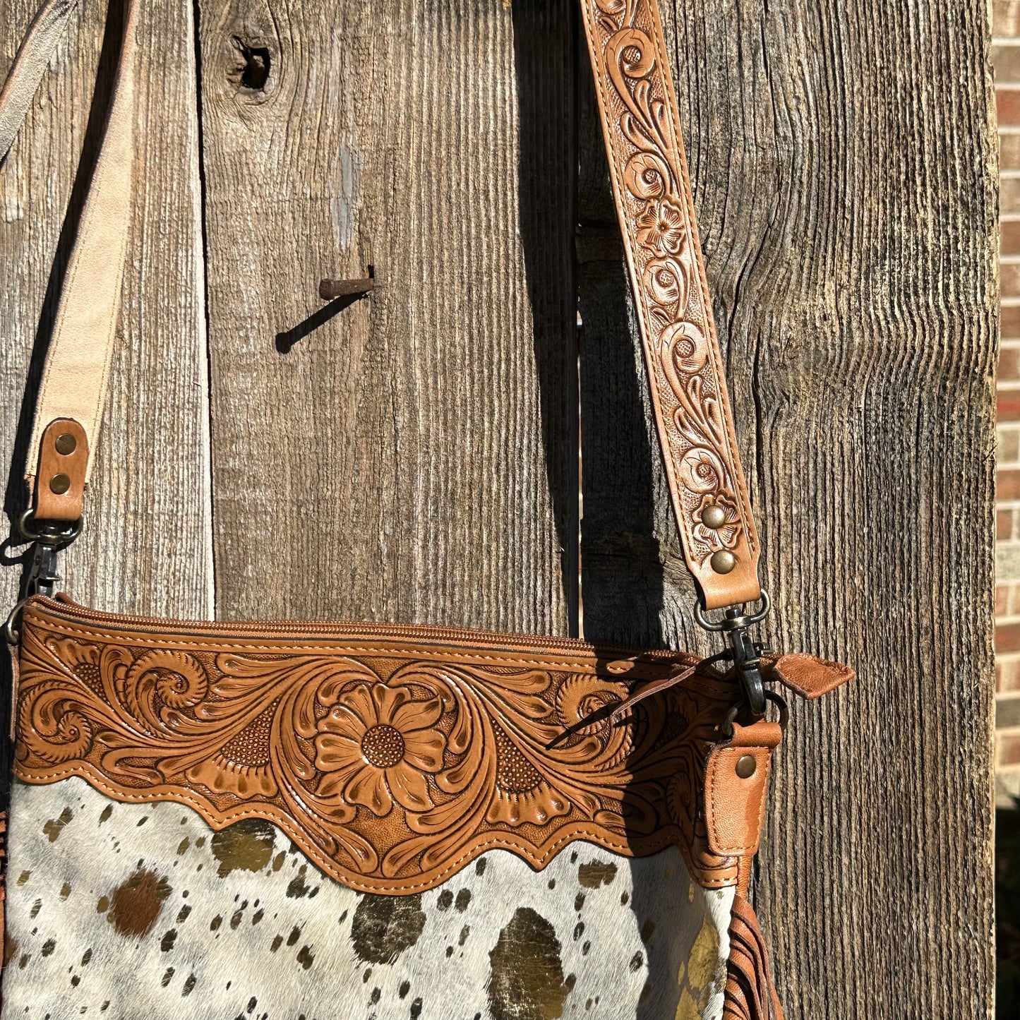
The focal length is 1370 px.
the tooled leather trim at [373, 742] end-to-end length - 11 inches
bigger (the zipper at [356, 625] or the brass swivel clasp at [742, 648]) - the zipper
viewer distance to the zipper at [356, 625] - 22 inches
